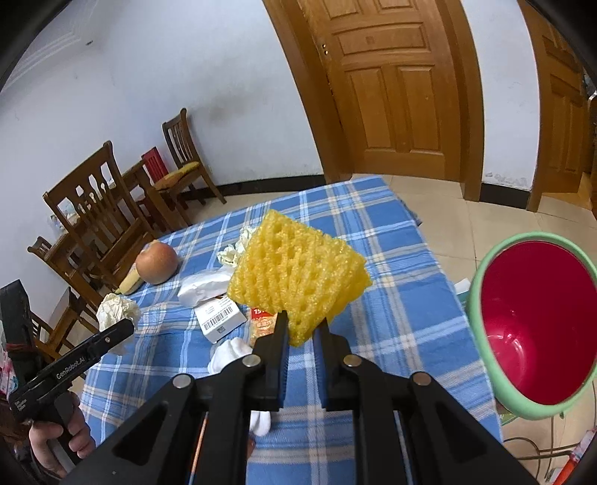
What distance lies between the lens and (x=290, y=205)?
0.387 m

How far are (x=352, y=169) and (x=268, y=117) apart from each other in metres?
0.690

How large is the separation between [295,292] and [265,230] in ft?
0.115

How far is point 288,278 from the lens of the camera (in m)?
0.110

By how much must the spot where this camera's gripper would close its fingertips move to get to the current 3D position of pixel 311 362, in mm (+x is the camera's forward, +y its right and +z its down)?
(58, 10, 54)

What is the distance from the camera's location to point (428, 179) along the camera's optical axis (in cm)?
126.3

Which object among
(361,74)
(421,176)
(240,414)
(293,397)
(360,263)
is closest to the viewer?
(240,414)

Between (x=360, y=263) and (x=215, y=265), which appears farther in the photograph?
(x=215, y=265)

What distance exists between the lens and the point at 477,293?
194 mm

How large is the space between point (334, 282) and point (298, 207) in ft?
0.947

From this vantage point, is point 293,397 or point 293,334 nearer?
point 293,334

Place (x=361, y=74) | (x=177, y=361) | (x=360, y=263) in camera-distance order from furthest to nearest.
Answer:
(x=361, y=74), (x=177, y=361), (x=360, y=263)

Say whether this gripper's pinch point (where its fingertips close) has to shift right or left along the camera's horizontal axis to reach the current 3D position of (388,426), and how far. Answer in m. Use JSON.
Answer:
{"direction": "right", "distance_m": 0.022}

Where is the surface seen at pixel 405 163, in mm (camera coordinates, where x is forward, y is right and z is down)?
(1291, 693, -627)

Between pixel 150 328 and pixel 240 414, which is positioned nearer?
pixel 240 414

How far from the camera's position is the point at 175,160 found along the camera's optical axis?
1701mm

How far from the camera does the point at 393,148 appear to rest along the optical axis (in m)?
1.265

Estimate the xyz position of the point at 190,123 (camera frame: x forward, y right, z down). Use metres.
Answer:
(1.486, -0.887, -1.115)

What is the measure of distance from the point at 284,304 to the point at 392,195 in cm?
29.3

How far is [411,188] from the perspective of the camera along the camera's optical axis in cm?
125.3

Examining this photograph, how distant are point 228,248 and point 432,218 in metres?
1.106

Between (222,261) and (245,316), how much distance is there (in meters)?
0.085

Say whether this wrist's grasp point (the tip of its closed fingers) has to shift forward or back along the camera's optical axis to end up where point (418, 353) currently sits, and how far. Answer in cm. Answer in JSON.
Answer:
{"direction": "forward", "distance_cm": 3.2}

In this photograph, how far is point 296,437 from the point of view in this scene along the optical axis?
0.141m

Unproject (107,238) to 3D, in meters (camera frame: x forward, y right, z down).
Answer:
(0.792, -0.898, -0.097)

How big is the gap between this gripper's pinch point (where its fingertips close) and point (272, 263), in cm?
4.1

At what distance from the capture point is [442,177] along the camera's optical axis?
1.209m
